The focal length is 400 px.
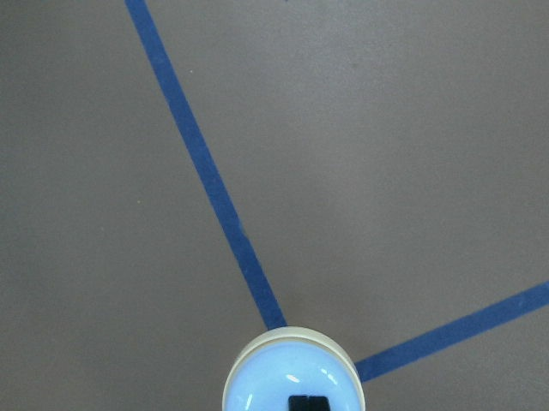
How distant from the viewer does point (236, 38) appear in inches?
8.16

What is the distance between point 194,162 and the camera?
0.669 ft

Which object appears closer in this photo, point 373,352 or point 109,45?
point 373,352

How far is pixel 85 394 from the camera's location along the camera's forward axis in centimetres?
19.9

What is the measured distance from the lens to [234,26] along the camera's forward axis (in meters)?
0.208

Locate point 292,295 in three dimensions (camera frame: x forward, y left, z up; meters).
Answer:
(0.194, -0.009, -0.045)

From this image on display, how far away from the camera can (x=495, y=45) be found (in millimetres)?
195

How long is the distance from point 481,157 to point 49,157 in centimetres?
22.1

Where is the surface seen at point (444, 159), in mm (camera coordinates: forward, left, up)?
(193, -83, 22)

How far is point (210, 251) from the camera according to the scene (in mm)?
200

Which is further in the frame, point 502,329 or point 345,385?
point 502,329

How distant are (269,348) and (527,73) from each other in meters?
0.180

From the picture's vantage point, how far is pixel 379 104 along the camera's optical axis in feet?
0.649

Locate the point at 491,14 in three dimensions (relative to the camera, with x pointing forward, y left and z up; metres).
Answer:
(0.196, -0.108, 0.095)

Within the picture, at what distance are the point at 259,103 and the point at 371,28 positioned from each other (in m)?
0.068

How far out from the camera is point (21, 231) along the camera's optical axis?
209 mm

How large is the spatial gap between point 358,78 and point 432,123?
0.141ft

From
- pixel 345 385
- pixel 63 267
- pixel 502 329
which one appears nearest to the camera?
pixel 345 385

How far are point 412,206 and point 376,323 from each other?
0.059 metres

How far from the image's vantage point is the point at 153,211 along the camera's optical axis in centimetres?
20.4

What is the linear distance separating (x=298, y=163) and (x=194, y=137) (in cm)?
5.6

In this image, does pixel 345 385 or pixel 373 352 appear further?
pixel 373 352

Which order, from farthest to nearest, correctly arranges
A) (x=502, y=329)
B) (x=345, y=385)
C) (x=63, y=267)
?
(x=63, y=267) > (x=502, y=329) > (x=345, y=385)
